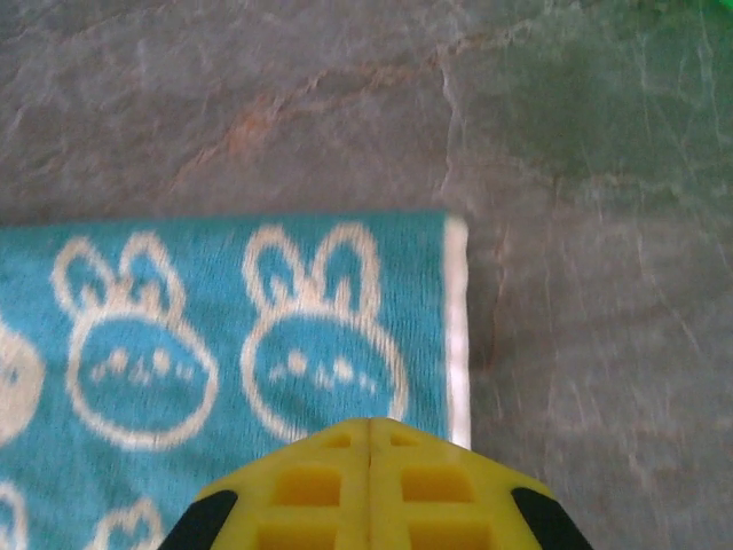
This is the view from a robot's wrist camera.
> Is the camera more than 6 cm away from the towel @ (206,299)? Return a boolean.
true
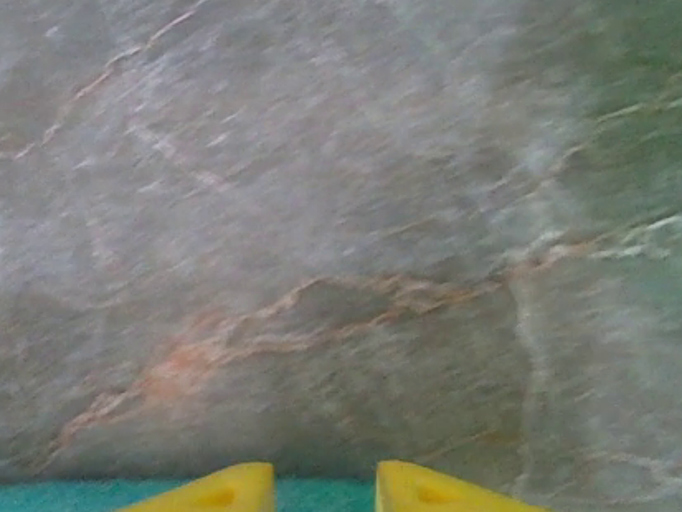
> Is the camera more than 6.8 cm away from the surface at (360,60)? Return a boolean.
true
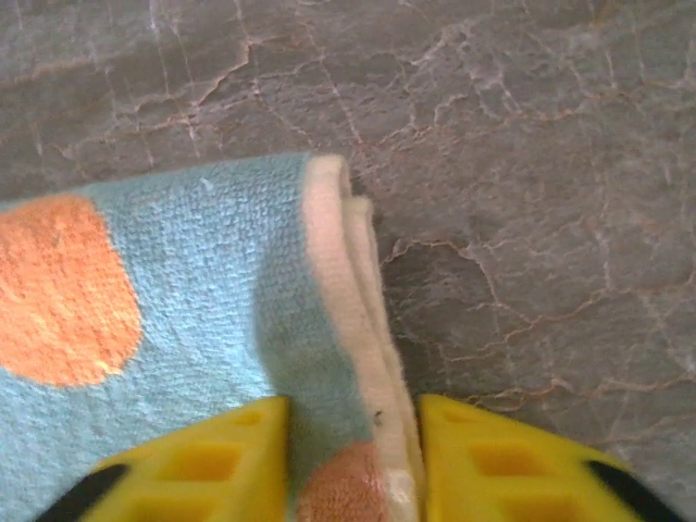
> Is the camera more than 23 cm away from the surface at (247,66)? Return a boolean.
false
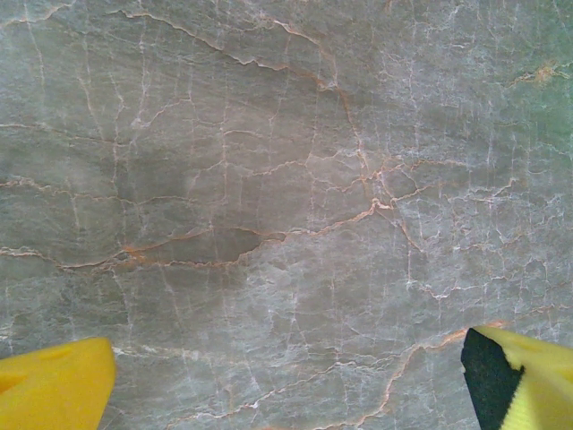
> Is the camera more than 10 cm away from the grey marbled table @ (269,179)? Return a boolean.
true
